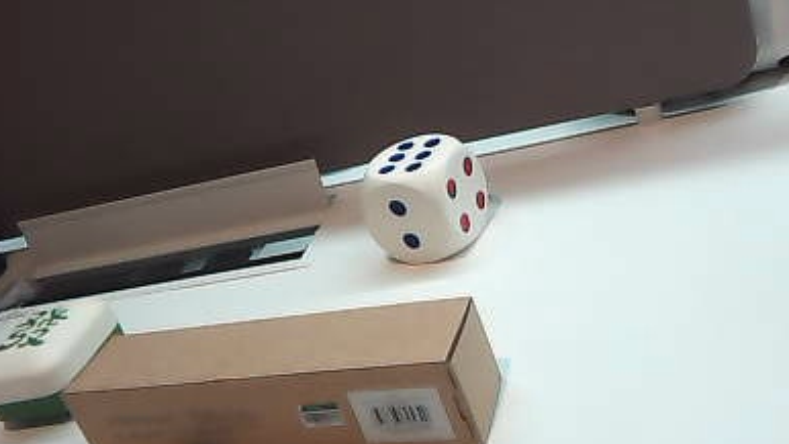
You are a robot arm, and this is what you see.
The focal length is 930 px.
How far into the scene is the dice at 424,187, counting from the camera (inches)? 28.6 inches
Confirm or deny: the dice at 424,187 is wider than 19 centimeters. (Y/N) N
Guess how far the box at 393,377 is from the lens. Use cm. 54.5 centimeters
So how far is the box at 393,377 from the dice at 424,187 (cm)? 21.4 centimeters
